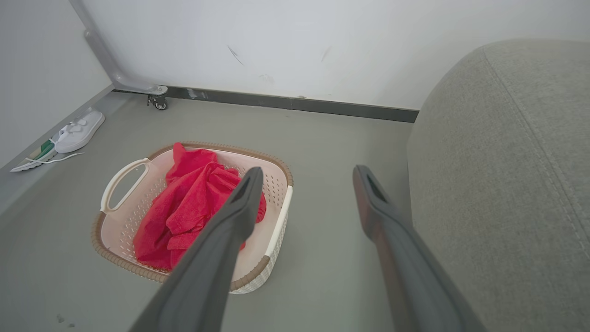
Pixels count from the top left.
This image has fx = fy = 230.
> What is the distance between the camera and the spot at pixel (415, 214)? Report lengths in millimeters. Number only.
349
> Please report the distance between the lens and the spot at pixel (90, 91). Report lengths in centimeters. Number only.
68.0
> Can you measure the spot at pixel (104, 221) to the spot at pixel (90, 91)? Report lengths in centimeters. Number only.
57.4
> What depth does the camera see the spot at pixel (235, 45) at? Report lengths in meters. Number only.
0.612
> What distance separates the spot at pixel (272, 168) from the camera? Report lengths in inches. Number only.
16.4
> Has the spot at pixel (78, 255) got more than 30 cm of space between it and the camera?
yes
